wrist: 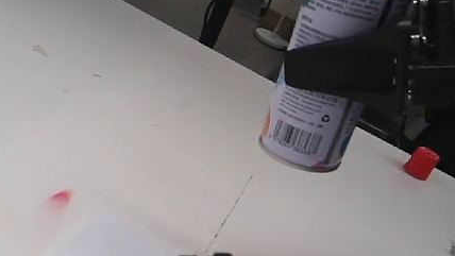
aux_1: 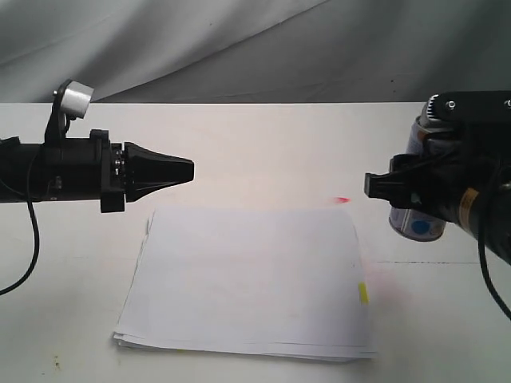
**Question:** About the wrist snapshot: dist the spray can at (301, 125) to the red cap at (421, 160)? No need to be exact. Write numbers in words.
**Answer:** fifty centimetres

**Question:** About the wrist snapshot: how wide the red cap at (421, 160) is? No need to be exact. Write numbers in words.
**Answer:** three centimetres

